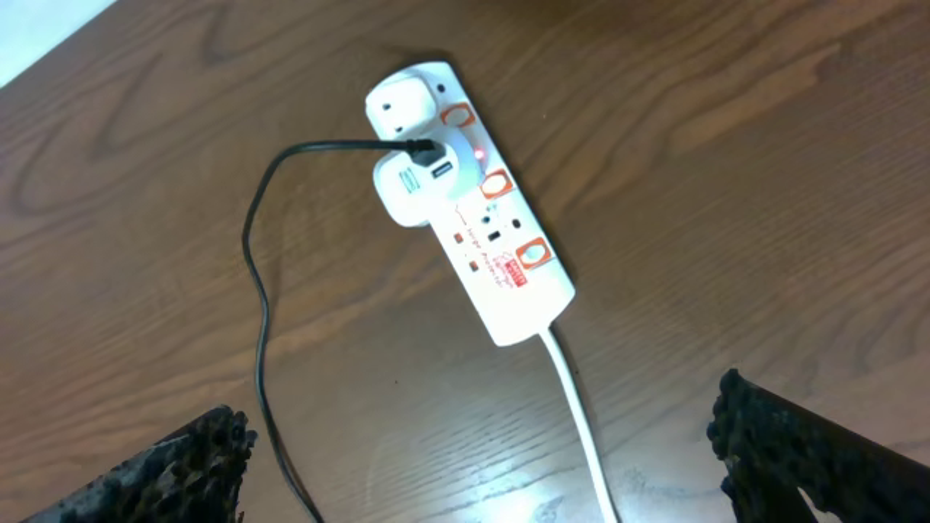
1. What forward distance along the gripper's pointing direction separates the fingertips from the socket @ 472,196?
24 cm forward.
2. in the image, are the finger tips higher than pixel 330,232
No.
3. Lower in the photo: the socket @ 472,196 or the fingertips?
The fingertips.
